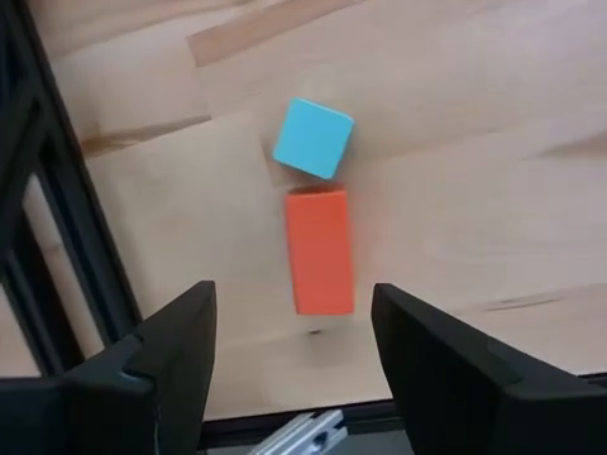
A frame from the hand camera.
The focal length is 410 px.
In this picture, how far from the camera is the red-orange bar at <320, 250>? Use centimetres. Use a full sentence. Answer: In this image, the depth of the red-orange bar at <320, 250> is roughly 19.9 cm.
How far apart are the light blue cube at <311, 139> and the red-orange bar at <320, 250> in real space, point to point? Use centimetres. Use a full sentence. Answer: In the real scene, the light blue cube at <311, 139> and the red-orange bar at <320, 250> are separated by 5.3 cm, point to point.
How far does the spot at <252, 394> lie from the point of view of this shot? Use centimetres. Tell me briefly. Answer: The depth at the spot at <252, 394> is 26.1 cm.
